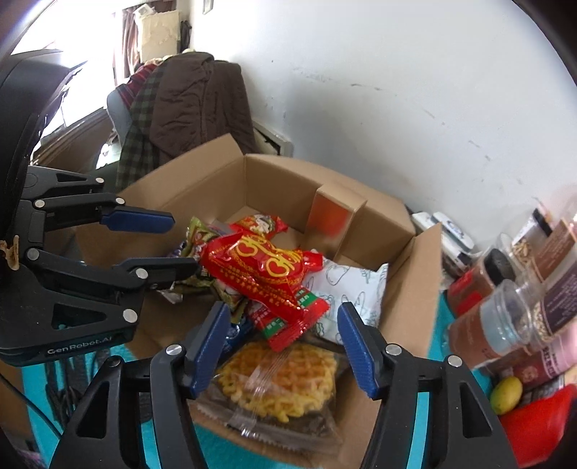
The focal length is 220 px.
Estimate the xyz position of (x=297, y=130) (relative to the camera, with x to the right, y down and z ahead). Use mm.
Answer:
(43, -387, 671)

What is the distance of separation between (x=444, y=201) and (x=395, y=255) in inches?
9.21

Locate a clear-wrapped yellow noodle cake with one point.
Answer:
(281,382)

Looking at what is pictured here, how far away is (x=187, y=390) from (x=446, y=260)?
387 mm

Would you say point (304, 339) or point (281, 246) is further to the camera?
point (281, 246)

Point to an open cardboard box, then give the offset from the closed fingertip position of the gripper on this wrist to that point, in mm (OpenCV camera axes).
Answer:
(407, 288), offset (102, -1, 34)

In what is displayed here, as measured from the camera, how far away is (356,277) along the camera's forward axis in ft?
0.577

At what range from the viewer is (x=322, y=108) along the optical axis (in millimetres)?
536

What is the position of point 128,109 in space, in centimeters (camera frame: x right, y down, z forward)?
(-46.4, -40.5, 44.0)

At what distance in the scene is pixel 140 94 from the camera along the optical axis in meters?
0.426

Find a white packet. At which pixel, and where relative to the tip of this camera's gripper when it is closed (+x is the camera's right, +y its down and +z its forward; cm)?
(353, 288), offset (5.4, -0.2, 4.2)

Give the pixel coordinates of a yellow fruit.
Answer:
[506,394]

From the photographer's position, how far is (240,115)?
0.637 m

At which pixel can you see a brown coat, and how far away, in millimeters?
[190,104], 519 millimeters

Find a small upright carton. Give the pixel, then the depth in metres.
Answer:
(331, 216), 0.214 metres

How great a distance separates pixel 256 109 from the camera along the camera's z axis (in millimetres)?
854

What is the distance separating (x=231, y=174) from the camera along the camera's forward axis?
0.878 ft

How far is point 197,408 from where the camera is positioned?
10.5 cm

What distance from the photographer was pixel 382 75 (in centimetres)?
33.6

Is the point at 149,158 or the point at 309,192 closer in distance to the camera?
the point at 309,192

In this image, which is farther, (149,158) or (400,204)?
(149,158)

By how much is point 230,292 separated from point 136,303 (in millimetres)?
98

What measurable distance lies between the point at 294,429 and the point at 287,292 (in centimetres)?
9.9
